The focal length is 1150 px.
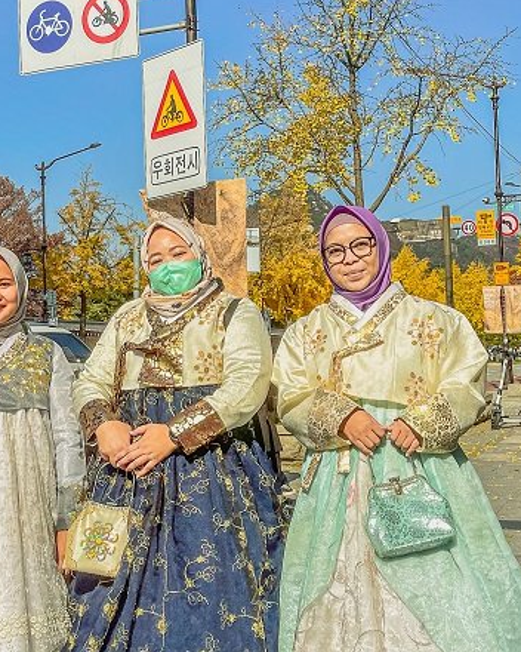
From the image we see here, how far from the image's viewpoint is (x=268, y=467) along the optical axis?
369 centimetres

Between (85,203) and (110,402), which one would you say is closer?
(110,402)

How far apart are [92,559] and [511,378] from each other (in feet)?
94.3

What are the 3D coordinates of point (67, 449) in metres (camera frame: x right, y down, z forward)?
(-0.65, 0.41, 3.82)

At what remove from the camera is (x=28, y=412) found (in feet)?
12.5

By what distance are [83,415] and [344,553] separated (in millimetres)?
955

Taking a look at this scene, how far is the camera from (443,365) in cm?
360

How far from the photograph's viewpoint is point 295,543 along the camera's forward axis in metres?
3.48

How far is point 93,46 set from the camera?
8799mm

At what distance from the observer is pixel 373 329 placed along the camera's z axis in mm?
3628

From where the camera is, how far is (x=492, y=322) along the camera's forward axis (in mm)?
25202

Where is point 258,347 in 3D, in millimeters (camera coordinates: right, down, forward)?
(-8, 68, 3656)

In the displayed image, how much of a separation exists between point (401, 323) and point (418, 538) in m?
0.70

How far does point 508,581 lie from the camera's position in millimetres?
3376

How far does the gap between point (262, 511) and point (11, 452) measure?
33.5 inches

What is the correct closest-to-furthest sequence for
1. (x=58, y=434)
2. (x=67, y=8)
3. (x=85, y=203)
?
(x=58, y=434), (x=67, y=8), (x=85, y=203)

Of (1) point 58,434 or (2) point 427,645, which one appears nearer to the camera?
(2) point 427,645

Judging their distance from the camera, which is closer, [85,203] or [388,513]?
[388,513]

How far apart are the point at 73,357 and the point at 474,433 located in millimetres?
8105

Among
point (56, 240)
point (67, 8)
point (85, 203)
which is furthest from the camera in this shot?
point (56, 240)

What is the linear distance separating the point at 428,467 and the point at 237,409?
1.96 feet

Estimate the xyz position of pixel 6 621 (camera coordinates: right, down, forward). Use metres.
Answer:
(-0.78, 0.91, 3.52)

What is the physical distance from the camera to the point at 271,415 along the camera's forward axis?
387cm
